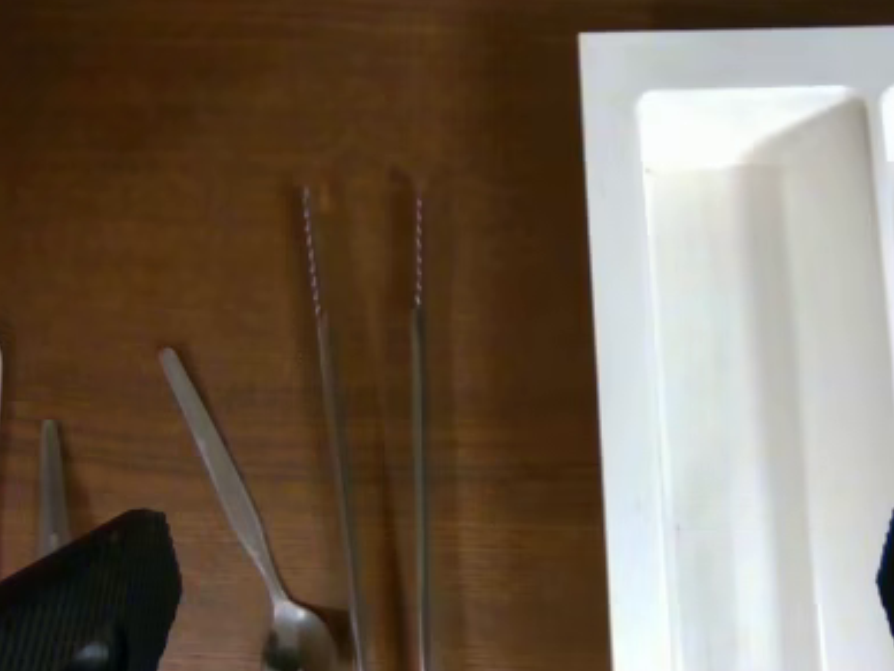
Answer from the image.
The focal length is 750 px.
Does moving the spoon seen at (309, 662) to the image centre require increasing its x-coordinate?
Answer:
yes
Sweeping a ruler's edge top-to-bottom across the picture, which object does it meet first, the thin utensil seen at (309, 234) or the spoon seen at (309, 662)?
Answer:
the thin utensil
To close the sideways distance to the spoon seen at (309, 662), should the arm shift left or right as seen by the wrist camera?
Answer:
left
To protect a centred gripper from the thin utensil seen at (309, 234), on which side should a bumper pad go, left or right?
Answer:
left
